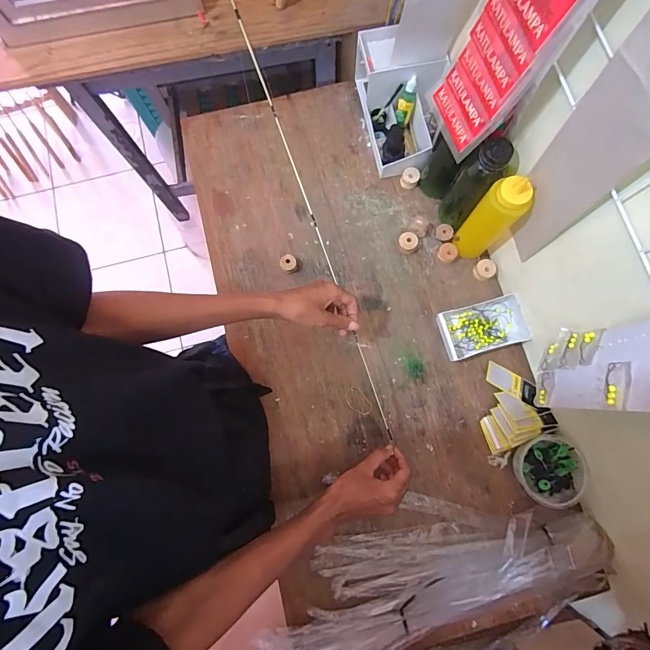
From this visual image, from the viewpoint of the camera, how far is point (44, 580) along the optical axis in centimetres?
21.5

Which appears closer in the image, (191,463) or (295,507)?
(191,463)

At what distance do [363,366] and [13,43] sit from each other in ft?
2.746

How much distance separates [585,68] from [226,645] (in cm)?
110.8

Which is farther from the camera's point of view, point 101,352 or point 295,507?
point 295,507

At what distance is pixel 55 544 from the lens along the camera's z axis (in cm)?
22.6

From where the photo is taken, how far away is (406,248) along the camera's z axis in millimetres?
662

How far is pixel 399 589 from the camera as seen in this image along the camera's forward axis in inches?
21.53

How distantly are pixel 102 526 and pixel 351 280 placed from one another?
0.505 m

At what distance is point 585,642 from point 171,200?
4.391 feet

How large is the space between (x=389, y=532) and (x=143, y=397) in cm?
44.9

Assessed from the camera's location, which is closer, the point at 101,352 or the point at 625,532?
the point at 101,352

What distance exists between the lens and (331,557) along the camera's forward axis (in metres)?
0.571

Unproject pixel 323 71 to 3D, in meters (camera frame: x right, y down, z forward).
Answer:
(-0.003, -0.546, 0.799)

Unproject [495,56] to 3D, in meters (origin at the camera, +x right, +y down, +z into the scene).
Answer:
(0.203, -0.320, 0.442)

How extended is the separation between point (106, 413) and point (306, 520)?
11.84 inches

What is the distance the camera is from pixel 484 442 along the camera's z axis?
0.614 m

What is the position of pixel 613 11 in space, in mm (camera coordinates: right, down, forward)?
(272, -296, 350)

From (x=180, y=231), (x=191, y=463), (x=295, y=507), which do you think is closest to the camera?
(x=191, y=463)

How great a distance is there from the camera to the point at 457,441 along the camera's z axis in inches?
24.33

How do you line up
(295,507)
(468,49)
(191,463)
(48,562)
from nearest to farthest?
(48,562) → (191,463) → (468,49) → (295,507)

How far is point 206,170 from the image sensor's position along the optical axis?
711mm

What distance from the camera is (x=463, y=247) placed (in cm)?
66.4
